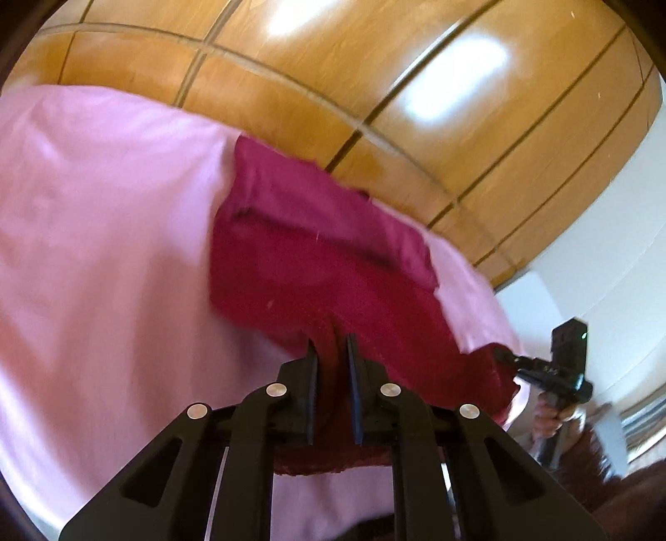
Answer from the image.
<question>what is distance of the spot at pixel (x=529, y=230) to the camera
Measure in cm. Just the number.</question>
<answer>83.4</answer>
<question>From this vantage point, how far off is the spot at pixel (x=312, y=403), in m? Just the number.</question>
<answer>0.072</answer>
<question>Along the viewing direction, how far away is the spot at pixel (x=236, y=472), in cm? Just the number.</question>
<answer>4.2</answer>
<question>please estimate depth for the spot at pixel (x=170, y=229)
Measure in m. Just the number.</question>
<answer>0.198</answer>
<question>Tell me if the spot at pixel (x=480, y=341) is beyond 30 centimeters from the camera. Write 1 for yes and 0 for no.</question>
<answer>1</answer>
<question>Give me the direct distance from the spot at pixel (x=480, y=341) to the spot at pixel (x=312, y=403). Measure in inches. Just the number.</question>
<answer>21.6</answer>
